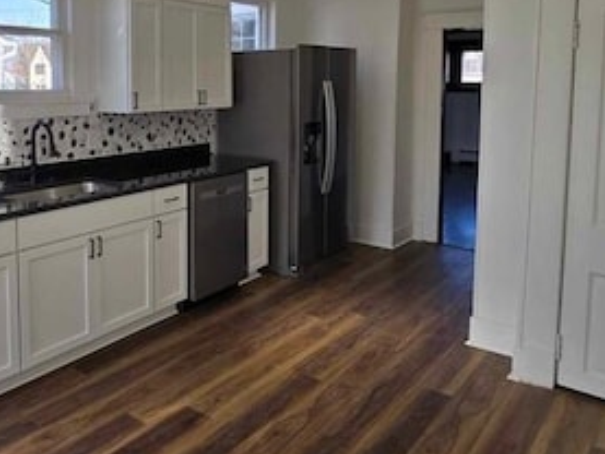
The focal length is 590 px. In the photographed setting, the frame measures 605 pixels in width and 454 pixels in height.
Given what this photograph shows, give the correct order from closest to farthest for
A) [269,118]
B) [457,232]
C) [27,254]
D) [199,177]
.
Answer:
[27,254] < [199,177] < [269,118] < [457,232]

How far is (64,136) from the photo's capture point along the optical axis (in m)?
3.48

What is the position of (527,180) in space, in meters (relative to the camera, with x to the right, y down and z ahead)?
(1.08, -0.28, 3.25)

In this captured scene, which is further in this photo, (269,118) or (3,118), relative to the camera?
(269,118)

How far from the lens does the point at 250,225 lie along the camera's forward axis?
14.4ft

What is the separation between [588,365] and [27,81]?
3.29 metres

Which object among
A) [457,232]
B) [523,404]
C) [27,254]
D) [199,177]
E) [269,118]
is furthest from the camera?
[457,232]

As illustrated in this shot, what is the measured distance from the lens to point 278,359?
3.39m

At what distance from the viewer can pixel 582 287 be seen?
3.22m

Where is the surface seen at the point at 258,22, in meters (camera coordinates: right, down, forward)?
(-0.42, -1.90, 5.26)

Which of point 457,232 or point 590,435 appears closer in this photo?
point 590,435

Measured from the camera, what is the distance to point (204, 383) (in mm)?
3083

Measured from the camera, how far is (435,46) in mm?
5370

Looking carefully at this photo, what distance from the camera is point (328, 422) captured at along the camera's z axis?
2882 mm

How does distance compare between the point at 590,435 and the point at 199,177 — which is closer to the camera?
the point at 590,435

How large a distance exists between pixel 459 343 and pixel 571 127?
1380 mm

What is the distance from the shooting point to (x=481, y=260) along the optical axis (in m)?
3.66

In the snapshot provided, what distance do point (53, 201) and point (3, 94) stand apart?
84cm

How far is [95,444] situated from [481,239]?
91.1 inches

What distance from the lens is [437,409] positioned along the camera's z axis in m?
3.08

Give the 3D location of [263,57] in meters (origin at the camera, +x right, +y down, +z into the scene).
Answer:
(-0.33, -1.34, 4.51)

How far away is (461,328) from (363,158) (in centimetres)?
202

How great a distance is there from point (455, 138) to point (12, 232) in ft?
24.5
